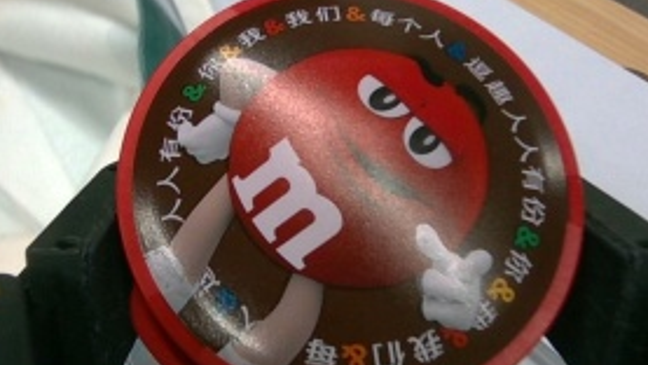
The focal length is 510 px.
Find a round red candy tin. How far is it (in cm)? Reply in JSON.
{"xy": [352, 211], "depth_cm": 7.3}
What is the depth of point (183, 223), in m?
0.073
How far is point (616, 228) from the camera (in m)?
0.072
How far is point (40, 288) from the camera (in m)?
0.067
